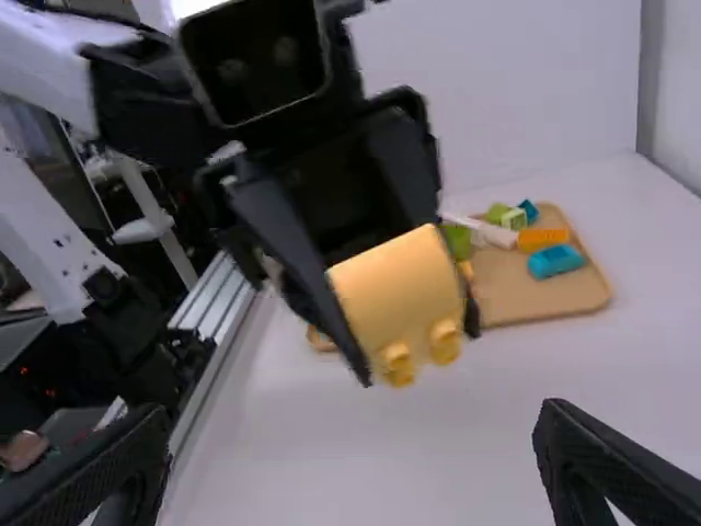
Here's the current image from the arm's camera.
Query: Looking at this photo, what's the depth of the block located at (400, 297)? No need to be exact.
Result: Estimated at 117 millimeters.
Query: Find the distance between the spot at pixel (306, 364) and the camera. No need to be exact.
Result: 553 millimeters from the camera.
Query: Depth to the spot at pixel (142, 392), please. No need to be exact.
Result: Around 461 millimeters.
